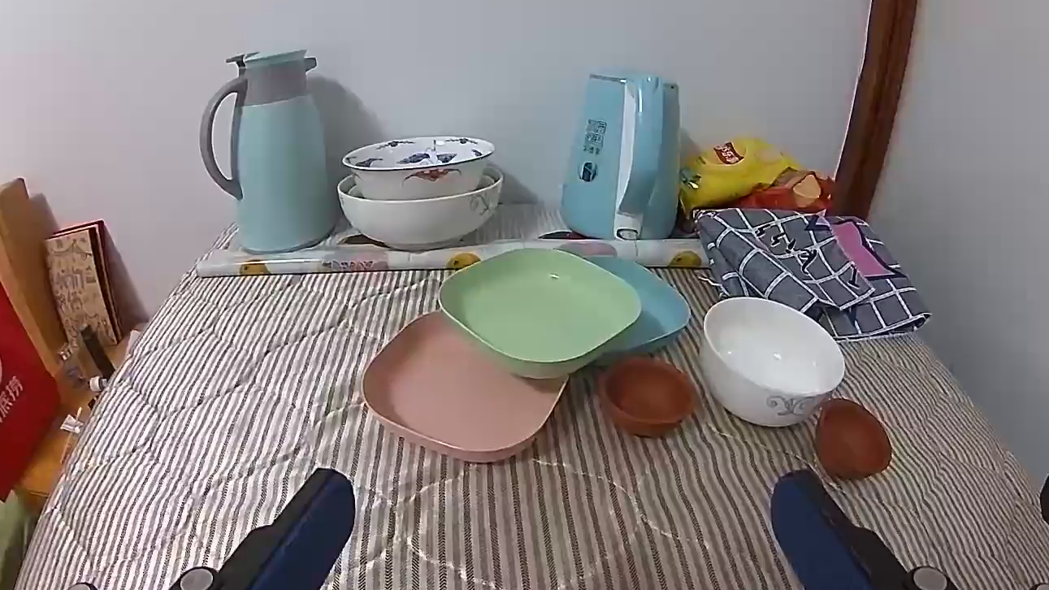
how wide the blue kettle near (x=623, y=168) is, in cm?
I'd estimate 12.7 centimetres.
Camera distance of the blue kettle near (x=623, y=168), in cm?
52.3 centimetres, roughly.
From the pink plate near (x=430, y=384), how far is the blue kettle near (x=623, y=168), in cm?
About 31.4 centimetres, straight-line.
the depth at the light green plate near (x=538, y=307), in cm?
Close to 41.5 centimetres.
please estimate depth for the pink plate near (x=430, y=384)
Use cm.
37.3 centimetres from the camera.
